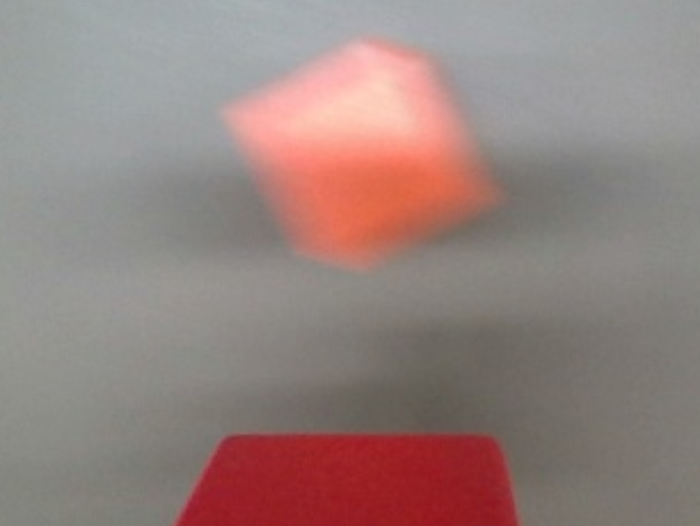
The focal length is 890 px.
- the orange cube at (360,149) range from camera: 26.1 centimetres
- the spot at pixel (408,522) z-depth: 13.3 centimetres
